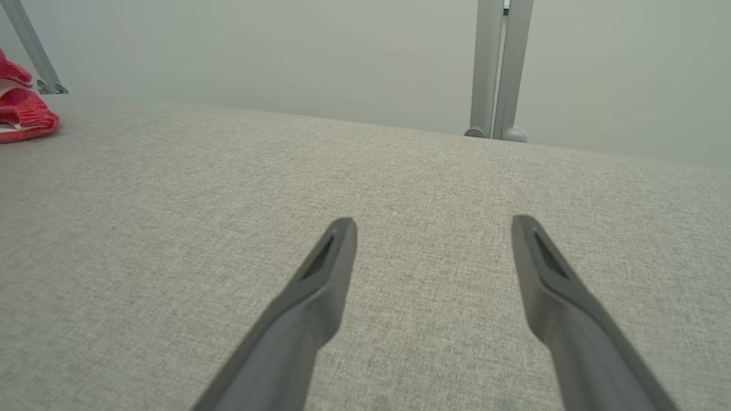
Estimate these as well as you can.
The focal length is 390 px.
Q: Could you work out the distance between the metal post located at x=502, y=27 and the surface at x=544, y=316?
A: ~0.565 meters.
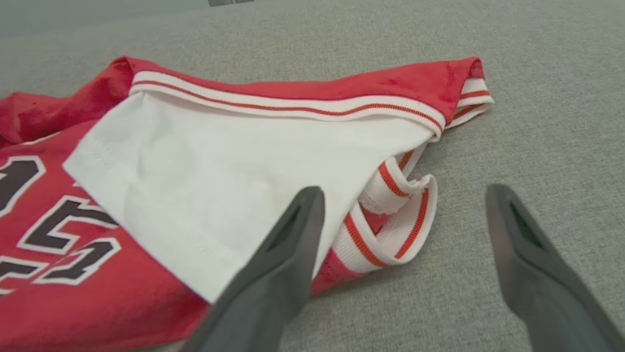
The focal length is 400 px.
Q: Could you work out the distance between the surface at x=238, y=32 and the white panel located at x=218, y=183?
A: ~0.212 meters.
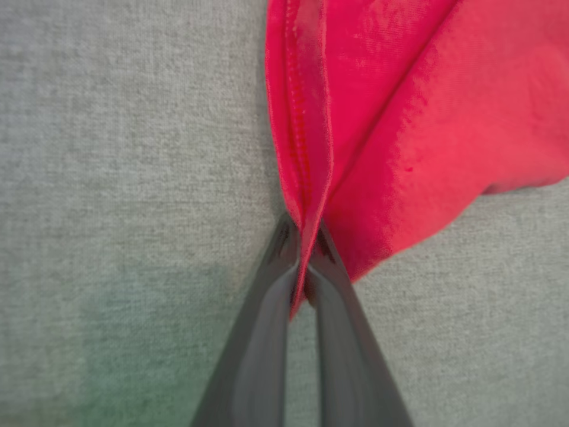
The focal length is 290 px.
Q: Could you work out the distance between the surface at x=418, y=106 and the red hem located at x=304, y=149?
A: ~0.042 meters.
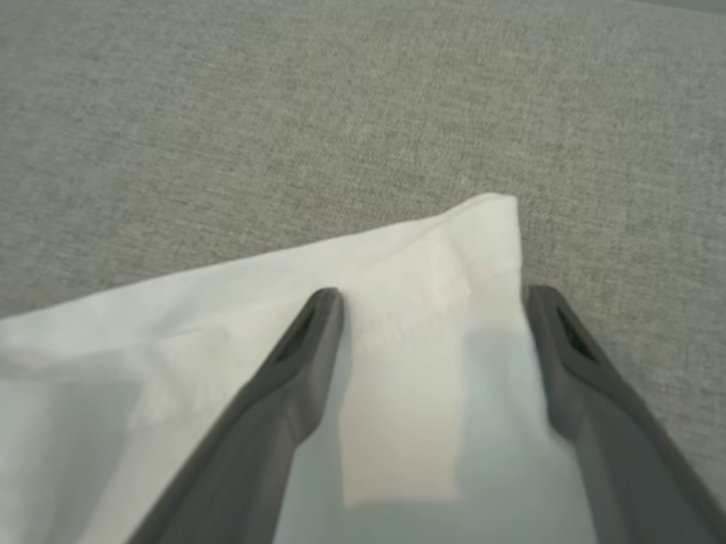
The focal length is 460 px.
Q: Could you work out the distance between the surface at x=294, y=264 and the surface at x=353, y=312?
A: ~0.019 meters.
